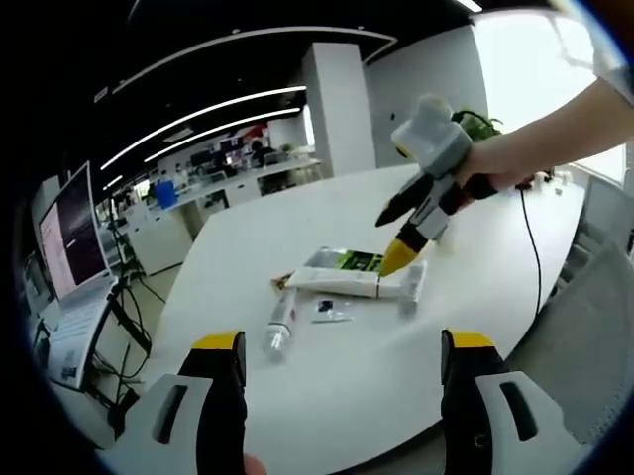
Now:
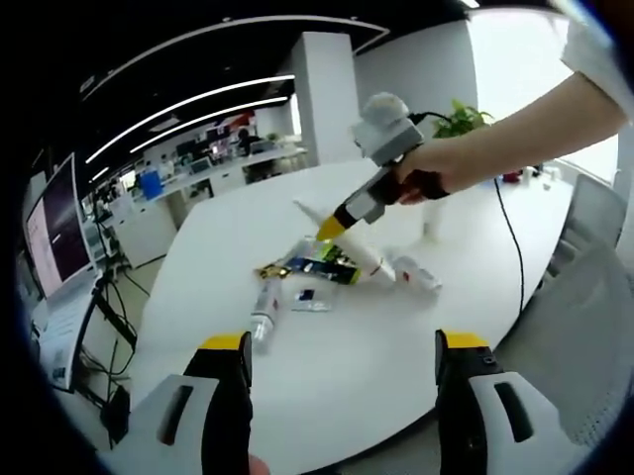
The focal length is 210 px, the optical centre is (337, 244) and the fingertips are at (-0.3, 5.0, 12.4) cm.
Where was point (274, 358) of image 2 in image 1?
[290, 367]
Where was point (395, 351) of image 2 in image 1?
[411, 359]
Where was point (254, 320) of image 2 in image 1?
[271, 329]
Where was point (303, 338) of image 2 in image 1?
[320, 348]
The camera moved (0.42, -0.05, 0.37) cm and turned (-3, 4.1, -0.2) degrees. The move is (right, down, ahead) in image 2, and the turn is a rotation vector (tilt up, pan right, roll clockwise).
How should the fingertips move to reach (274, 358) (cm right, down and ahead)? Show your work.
Same point in image 1: (290, 367)
Lens distortion: too large to triangulate
Depth ~ 22.4 cm
Right of the camera ~ -7.8 cm
Down from the camera ~ 14.2 cm
From the fingertips = (right, down, depth) - fingertips = (-7.8, 14.2, 22.4) - (-0.3, 5.0, 12.4) = (-7.5, 9.2, 10.0) cm
Between the fingers? no
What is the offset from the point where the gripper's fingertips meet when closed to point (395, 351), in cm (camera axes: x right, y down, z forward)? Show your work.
Same point in image 1: (411, 359)
Lens distortion: too large to triangulate
Depth ~ 21.8 cm
Right of the camera ~ 6.8 cm
Down from the camera ~ 12.7 cm
From the fingertips = (right, down, depth) - fingertips = (6.8, 12.7, 21.8) - (-0.3, 5.0, 12.4) = (7.1, 7.7, 9.4) cm
Between the fingers? no
